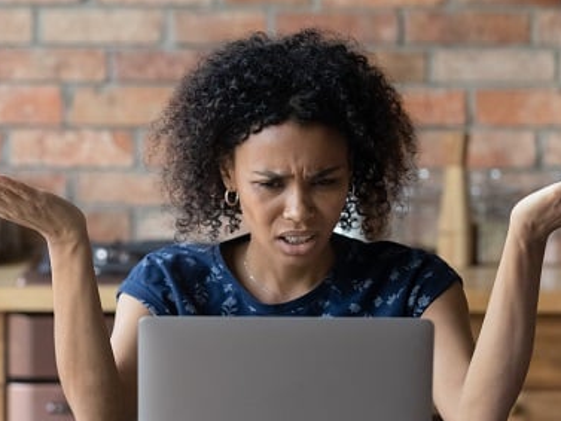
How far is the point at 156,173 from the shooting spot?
11.5 ft

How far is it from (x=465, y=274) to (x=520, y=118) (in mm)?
467

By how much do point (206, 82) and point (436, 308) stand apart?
0.47 meters

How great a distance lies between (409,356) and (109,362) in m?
0.57

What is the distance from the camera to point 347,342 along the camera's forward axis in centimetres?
158

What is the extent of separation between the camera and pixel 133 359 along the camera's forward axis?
7.00 ft

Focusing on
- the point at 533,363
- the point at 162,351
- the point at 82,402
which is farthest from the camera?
the point at 533,363

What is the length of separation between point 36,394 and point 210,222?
0.83m

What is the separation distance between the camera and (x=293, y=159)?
81.6 inches

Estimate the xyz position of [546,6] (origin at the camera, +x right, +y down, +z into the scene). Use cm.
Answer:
(61, -46, 348)

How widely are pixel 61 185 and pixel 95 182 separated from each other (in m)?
0.08

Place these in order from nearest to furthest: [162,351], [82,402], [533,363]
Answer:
1. [162,351]
2. [82,402]
3. [533,363]

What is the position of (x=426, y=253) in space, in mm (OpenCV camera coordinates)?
(219, 65, 2296)

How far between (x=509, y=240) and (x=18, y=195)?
61cm

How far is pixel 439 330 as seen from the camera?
2195 millimetres

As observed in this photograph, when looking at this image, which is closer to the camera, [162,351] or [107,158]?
[162,351]

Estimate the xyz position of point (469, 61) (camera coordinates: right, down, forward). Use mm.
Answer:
(431, -340, 3494)

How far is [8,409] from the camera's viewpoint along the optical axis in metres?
3.00

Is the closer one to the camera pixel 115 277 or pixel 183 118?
pixel 183 118

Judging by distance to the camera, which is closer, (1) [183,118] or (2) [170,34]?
(1) [183,118]

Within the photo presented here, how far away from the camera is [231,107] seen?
6.99 feet

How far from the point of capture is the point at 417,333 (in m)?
1.58

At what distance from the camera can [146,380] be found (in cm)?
159
